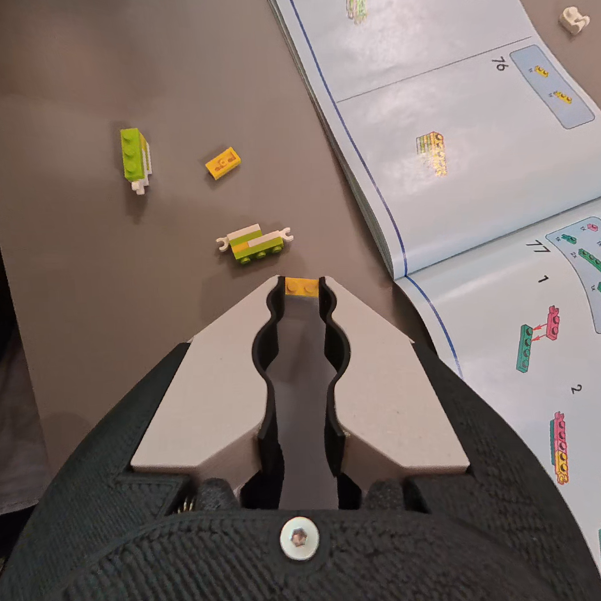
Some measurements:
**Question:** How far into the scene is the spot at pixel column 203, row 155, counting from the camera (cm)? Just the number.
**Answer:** 17.2

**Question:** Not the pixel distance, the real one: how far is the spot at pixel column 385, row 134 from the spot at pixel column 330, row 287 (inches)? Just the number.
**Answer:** 3.9

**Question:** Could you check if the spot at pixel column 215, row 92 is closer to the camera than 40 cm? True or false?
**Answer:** True.

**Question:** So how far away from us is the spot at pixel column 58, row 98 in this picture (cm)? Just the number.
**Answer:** 17.4

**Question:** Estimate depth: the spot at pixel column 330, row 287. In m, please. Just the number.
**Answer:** 0.123

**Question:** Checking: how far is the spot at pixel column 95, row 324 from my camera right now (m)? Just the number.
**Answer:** 0.159

